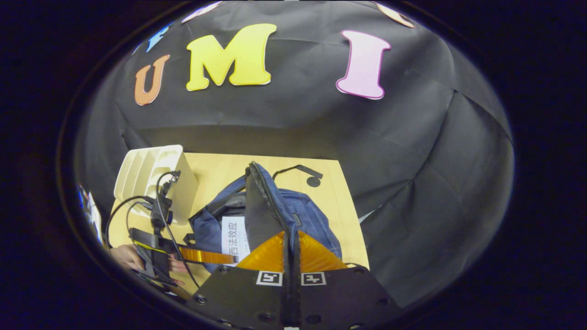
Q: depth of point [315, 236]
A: approx. 38 centimetres
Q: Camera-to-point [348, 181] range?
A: approx. 75 centimetres
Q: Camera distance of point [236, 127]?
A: approx. 53 centimetres
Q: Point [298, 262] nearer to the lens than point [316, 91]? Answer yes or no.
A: yes
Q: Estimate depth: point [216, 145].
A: approx. 62 centimetres
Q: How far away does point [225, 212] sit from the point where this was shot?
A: approx. 44 centimetres
